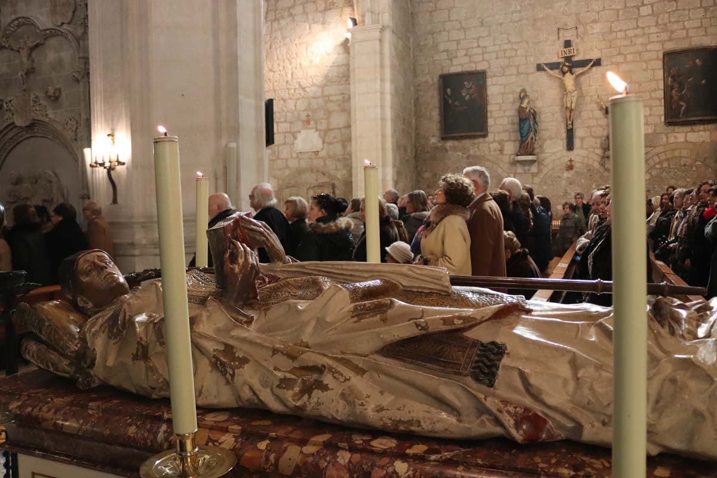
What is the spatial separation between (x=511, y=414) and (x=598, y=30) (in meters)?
13.1

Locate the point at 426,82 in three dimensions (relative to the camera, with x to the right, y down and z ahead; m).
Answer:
(1.59, -3.67, 13.70)

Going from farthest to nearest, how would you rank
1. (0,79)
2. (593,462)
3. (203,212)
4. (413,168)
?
(413,168), (0,79), (203,212), (593,462)

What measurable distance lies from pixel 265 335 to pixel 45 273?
429cm

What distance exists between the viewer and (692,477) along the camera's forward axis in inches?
47.0

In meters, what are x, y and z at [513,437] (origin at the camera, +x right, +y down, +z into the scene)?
(0.36, 0.46, 1.35)

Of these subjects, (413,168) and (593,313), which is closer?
(593,313)

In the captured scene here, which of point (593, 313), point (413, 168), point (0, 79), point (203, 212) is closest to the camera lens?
point (593, 313)

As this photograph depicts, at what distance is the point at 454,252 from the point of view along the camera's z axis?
10.7ft

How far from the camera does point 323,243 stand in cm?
424

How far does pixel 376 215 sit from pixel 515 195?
3712 mm

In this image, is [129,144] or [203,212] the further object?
[129,144]

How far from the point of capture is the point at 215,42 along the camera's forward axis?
19.2 ft

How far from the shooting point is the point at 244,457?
1459 millimetres

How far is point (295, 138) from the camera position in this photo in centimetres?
1349

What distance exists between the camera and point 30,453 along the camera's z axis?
181cm

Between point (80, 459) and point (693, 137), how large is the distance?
13247 mm

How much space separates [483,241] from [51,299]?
3.64 metres

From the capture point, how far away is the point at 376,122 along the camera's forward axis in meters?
12.1

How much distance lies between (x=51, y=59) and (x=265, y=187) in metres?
4.03

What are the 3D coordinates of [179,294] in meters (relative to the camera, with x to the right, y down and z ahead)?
(-0.32, 0.10, 1.06)

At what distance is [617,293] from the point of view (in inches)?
28.0

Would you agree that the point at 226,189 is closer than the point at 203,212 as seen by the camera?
No
